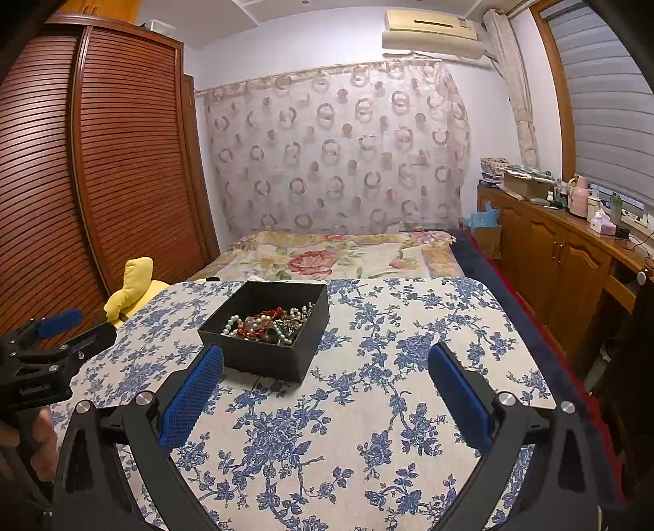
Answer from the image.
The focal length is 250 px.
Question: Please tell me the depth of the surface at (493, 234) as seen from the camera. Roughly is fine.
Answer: 153 centimeters

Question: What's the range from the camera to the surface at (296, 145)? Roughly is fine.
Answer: 193 centimeters

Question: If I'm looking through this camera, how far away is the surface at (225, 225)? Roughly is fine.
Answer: 233 centimeters

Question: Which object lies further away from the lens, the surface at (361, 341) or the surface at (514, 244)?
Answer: the surface at (514, 244)

